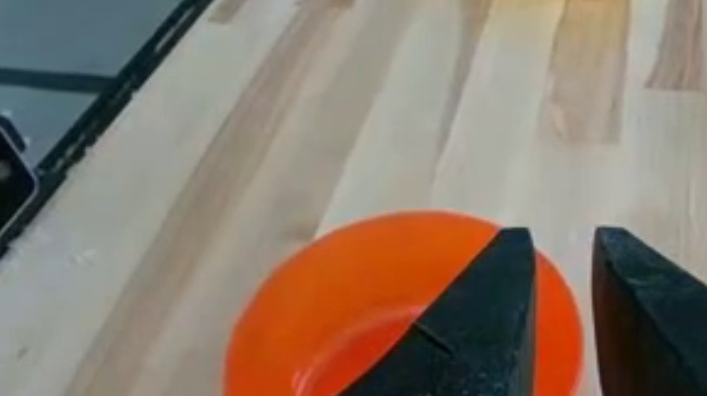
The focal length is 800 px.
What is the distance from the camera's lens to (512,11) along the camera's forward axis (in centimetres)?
48.4

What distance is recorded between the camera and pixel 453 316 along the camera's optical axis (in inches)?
3.09

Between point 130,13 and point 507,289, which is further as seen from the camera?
point 130,13

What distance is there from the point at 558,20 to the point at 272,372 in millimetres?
281

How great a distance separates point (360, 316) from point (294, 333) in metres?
0.029

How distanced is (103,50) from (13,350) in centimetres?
183.3

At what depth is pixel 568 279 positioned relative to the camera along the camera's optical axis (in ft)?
1.076

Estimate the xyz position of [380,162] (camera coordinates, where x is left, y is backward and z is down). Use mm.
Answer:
(-14, -403, -18)

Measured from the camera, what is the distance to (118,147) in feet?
1.464

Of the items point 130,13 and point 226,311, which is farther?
point 130,13

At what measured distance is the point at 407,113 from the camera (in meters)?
0.427

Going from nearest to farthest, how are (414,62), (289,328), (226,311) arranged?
(289,328) → (226,311) → (414,62)

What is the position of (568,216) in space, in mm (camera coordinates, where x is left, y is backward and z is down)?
(-97, -354, 9)

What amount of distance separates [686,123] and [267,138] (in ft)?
0.710

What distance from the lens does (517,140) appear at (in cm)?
39.6

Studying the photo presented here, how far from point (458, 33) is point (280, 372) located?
25.2 cm

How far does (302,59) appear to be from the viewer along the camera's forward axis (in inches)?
18.92

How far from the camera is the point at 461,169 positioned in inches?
15.28

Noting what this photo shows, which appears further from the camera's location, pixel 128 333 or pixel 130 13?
pixel 130 13

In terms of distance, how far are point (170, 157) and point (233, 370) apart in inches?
6.97

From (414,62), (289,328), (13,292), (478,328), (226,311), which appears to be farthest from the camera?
(414,62)

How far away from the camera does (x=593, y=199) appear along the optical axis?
0.358 m

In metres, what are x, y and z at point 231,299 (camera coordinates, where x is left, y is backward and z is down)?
(0.049, -0.356, 0.042)
